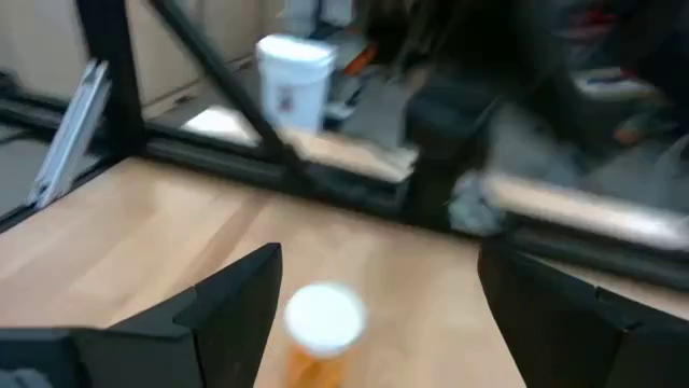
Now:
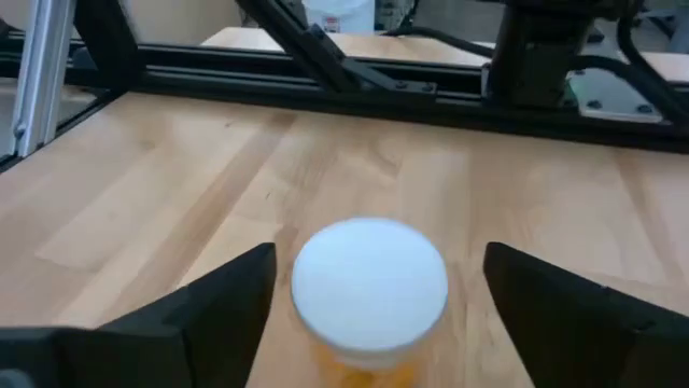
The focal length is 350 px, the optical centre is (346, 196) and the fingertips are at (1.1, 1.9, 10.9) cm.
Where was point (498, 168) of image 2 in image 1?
[407, 253]
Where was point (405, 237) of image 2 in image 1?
[348, 295]
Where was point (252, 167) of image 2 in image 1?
[236, 236]
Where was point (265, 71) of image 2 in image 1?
[246, 160]
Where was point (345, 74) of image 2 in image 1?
[308, 176]
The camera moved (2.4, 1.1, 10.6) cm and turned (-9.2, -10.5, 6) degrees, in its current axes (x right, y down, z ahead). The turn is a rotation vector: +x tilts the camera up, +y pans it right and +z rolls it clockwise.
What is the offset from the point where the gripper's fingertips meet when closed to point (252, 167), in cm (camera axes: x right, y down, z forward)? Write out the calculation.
Match in image 1: (236, 236)
Lens distortion: small
With the camera's turn undone = (236, 236) rotated by (9.2, 10.5, -6) degrees = (306, 187)
Disparity in x = 306 − 252 = 54 px
Pixels from centre = 306 − 346 = -40 px
Depth = (focal length × move right − pixels from centre × move ahead) / disparity = (350 × 2.4 − (-40) × 10.6) / 54 = (840 − (-424)) / 54 = 1264 / 54 = 23.4 cm
Right of the camera = (x − centre x) × depth / focal length = (252 − 346) × 23.4 / 350 = -6.3 cm
Down from the camera = (y − centre y) × depth / focal length = (167 − 196) × 23.4 / 350 = -1.9 cm
From the fingertips = (right, down, depth) − fingertips = (-6.3, -1.9, 23.4) − (1.1, 1.9, 10.9) = (-7.4, -3.8, 12.5) cm
Would the fingertips close on that exact spot? no
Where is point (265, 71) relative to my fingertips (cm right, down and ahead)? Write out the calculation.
Match in image 1: (246, 160)
Lens distortion: small
With the camera's turn undone = (246, 160) rotated by (9.2, 10.5, -6) degrees = (305, 111)
Disparity in x = 305 − 265 = 40 px
Pixels from centre = 305 − 346 = -41 px
Depth = (focal length × move right − pixels from centre × move ahead) / disparity = (350 × 2.4 − (-41) × 10.6) / 40 = (840 − (-434.6)) / 40 = 1274.6 / 40 = 31.9 cm
Right of the camera = (x − centre x) × depth / focal length = (265 − 346) × 31.9 / 350 = -7.4 cm
Down from the camera = (y − centre y) × depth / focal length = (71 − 196) × 31.9 / 350 = -11.4 cm
From the fingertips = (right, down, depth) − fingertips = (-7.4, -11.4, 31.9) − (1.1, 1.9, 10.9) = (-8.5, -13.3, 21.0) cm
Would the fingertips close on that exact spot? no
